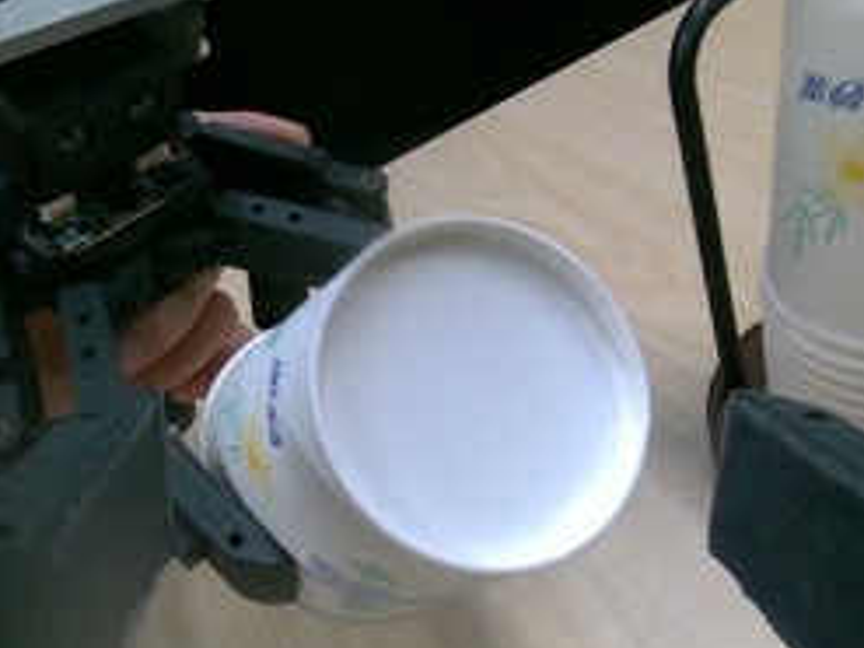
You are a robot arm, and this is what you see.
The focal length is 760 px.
Query: I need the width of the cup near (421,425).
Result: About 1.9 inches.
Query: Say the depth of the cup near (421,425).
Result: About 4.3 inches.
Query: Estimate the physical length of the cup near (421,425) from the picture.
Result: About 2.7 inches.
